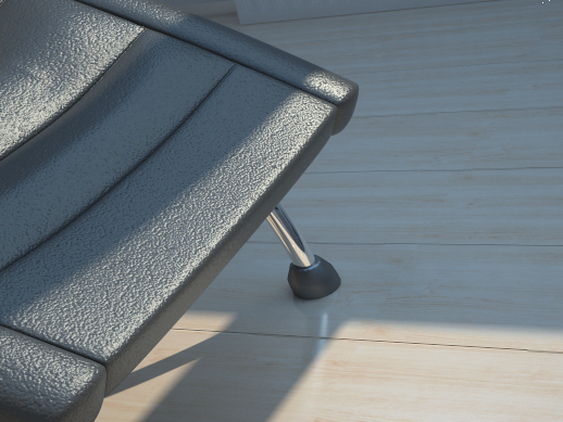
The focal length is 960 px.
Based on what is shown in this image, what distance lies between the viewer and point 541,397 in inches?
42.8

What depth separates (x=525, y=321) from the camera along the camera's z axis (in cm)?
123

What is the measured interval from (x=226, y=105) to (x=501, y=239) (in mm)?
546

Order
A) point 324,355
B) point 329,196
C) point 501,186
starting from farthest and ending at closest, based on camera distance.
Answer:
point 329,196
point 501,186
point 324,355

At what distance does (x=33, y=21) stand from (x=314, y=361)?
21.4 inches

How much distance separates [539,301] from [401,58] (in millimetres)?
1102

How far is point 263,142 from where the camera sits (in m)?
1.02

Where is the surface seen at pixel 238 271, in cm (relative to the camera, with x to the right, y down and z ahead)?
(-7, 10, 153)

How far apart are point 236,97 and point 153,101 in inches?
3.6

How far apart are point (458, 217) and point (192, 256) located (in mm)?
752

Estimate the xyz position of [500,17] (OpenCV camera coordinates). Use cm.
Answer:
(53, -47, 234)

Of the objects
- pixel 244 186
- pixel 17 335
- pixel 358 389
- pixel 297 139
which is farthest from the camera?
pixel 358 389

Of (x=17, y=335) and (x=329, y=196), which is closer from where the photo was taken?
(x=17, y=335)

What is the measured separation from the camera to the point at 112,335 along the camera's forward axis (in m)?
0.75

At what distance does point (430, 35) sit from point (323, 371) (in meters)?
1.32

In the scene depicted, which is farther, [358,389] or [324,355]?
[324,355]

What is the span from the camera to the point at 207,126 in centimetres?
104

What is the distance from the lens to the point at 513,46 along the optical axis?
2.15m

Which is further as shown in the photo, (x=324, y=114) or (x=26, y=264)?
(x=324, y=114)

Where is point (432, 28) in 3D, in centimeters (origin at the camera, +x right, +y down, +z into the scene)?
(37, -45, 239)

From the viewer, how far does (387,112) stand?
198 cm

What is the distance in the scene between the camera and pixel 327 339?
1.30 meters

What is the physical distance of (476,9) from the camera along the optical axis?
8.03ft
